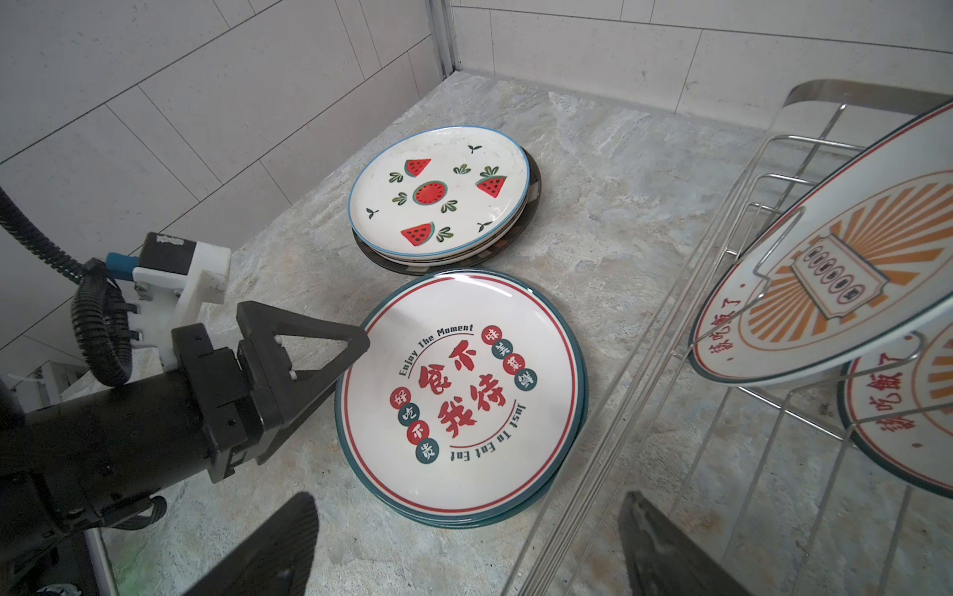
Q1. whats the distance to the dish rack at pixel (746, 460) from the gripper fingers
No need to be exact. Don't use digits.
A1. twenty-four centimetres

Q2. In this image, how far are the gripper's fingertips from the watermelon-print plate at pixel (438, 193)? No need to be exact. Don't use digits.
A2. thirty-five centimetres

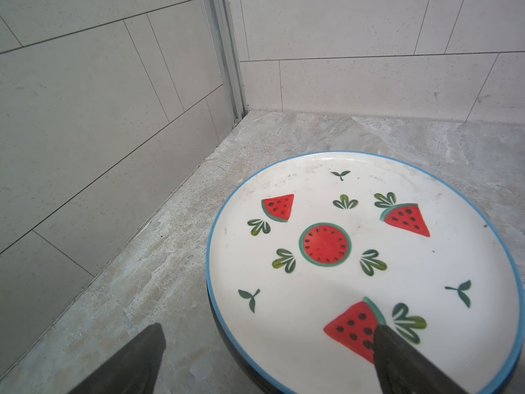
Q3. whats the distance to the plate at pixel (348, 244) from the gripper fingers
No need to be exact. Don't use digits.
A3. eleven centimetres

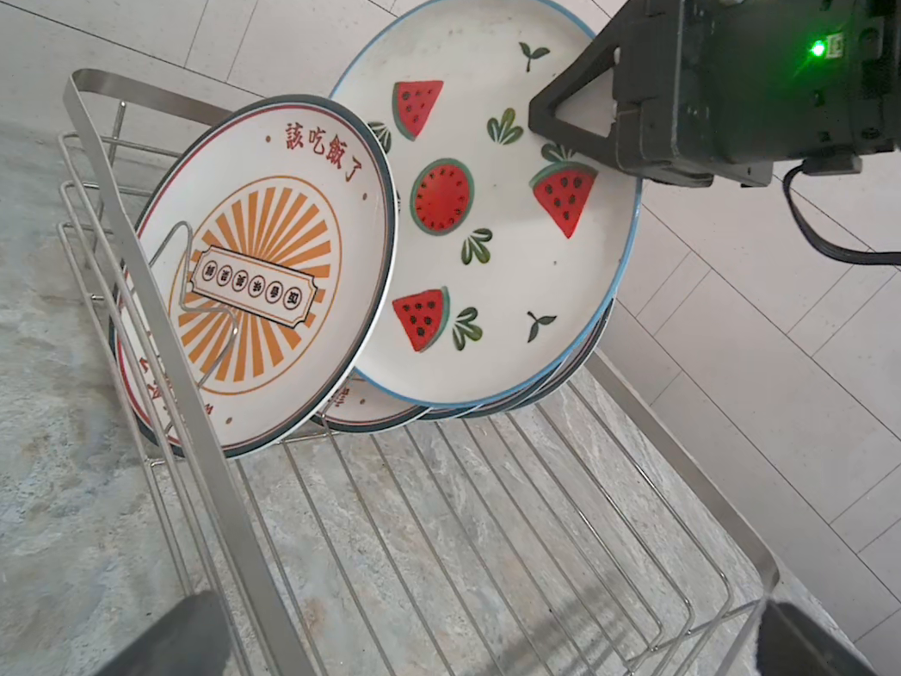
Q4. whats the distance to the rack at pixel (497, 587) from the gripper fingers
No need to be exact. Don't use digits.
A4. thirty centimetres

